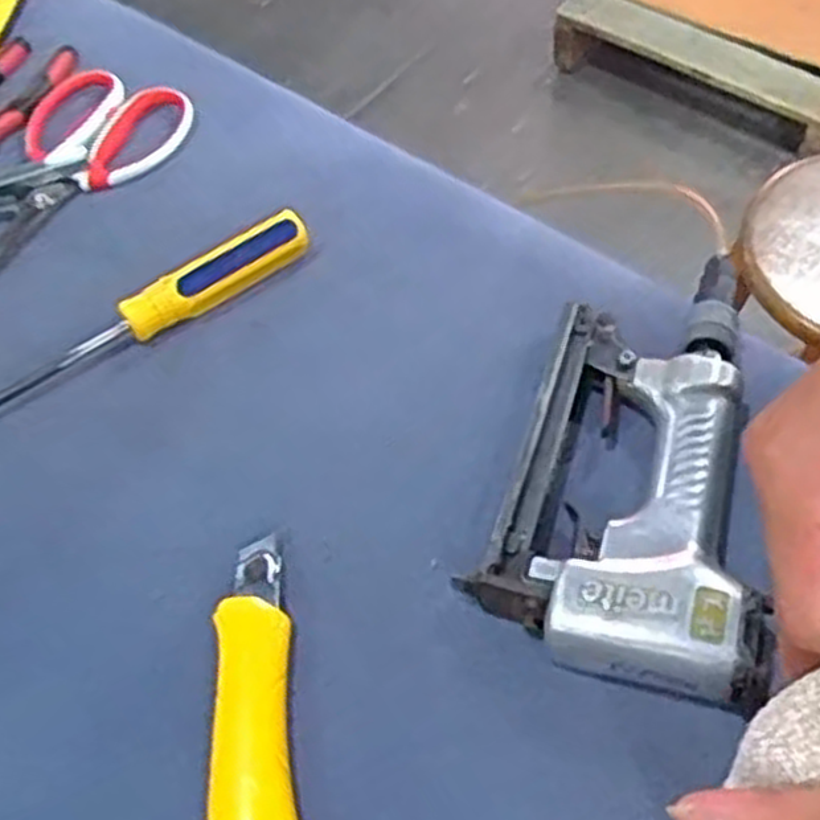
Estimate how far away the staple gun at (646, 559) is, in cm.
48.5
